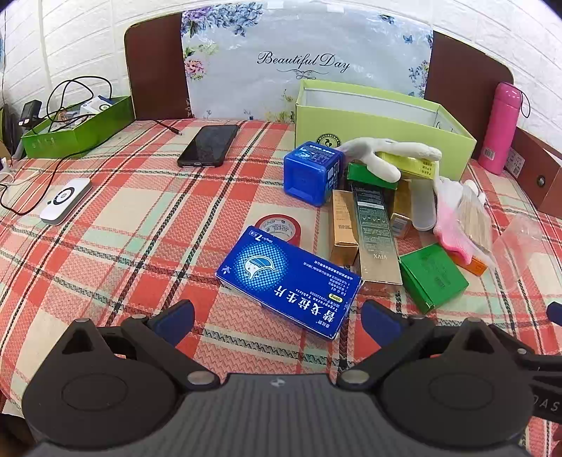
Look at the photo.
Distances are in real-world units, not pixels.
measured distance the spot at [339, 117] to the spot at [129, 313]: 13 in
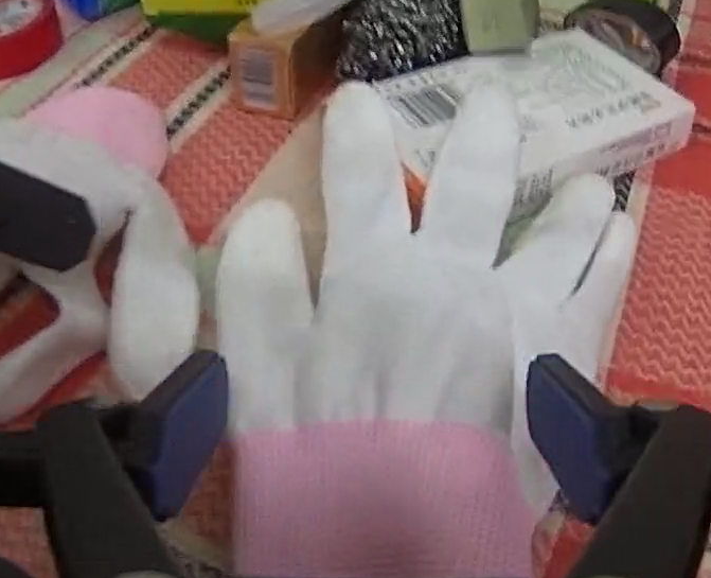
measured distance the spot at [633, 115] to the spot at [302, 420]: 6 in
